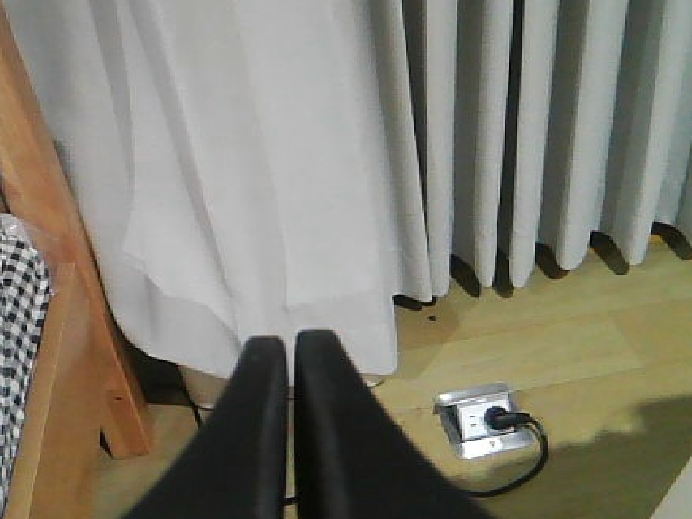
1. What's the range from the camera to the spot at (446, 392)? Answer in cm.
From the viewpoint of this photo, the spot at (446, 392) is 132.8 cm away.
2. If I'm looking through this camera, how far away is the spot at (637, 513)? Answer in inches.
The distance between the lens and the spot at (637, 513) is 45.1 in.
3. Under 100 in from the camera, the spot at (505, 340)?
Yes.
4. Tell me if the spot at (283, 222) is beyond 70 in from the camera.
No.
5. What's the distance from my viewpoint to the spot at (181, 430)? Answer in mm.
The depth of the spot at (181, 430) is 1298 mm.
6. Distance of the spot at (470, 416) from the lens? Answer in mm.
The spot at (470, 416) lies at roughly 1260 mm from the camera.
